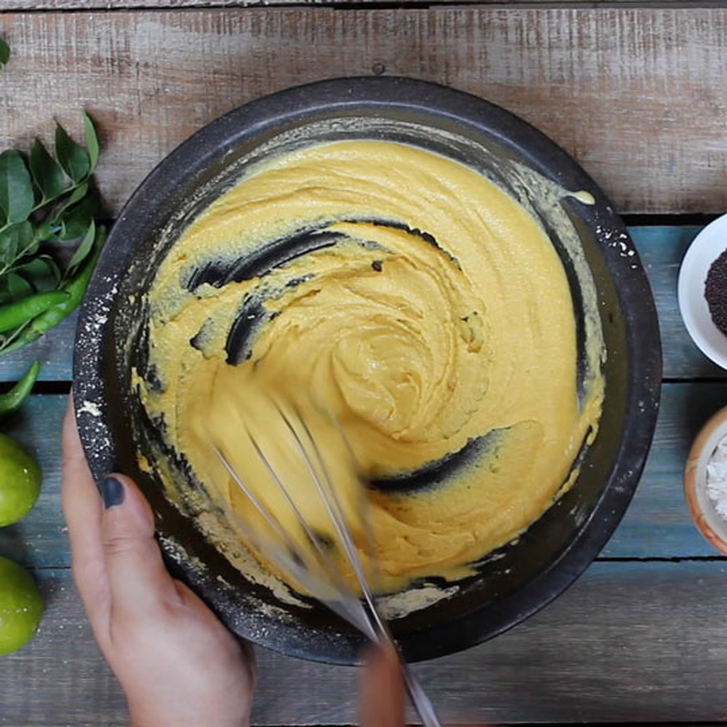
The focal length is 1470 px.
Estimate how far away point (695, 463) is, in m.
0.714
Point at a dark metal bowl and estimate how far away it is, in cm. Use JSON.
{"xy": [518, 559], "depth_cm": 69.1}
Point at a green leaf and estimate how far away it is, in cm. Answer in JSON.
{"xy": [46, 172], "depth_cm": 71.4}
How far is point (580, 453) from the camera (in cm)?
69.0
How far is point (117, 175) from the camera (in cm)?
73.1
